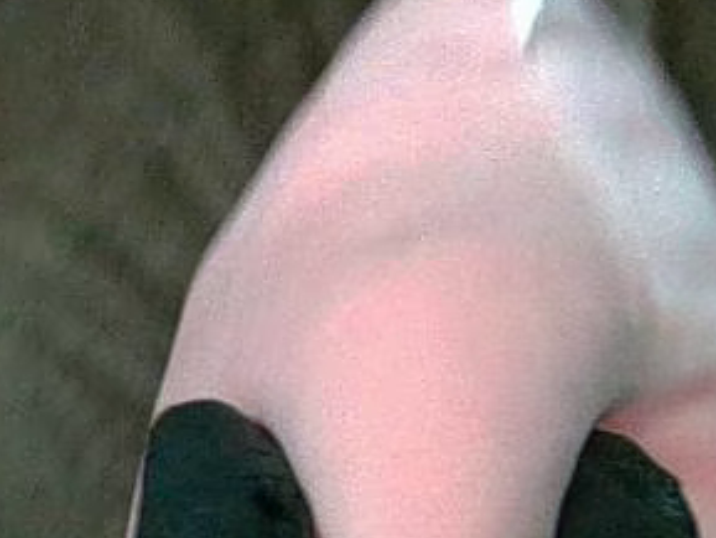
For the spot at pixel (x=583, y=164) versus the spot at pixel (x=53, y=214), the deeper object is the spot at pixel (x=53, y=214).
Measured from the camera, the farther of the spot at pixel (x=647, y=90) and the spot at pixel (x=432, y=355) is the spot at pixel (x=647, y=90).
The spot at pixel (x=122, y=117) has a depth from the camera of 471 millimeters.
The distance separating the spot at pixel (x=504, y=469) and the spot at pixel (x=647, y=90) is roughly 85 millimeters.
The camera sees the spot at pixel (x=504, y=469) at a depth of 71 millimeters.
In this image, the depth of the spot at pixel (x=216, y=536) is roughly 65 millimeters.
